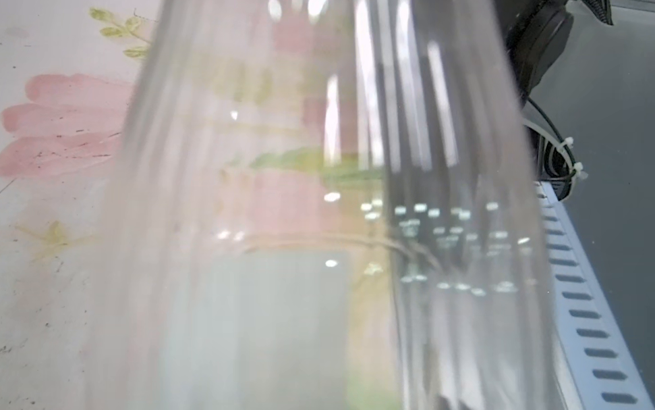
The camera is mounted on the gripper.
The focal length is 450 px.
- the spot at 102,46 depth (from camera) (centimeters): 36
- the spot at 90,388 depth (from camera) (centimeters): 21
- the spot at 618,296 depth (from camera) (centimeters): 29
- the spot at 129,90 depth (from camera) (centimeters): 34
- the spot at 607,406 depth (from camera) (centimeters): 24
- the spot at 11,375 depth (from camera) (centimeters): 21
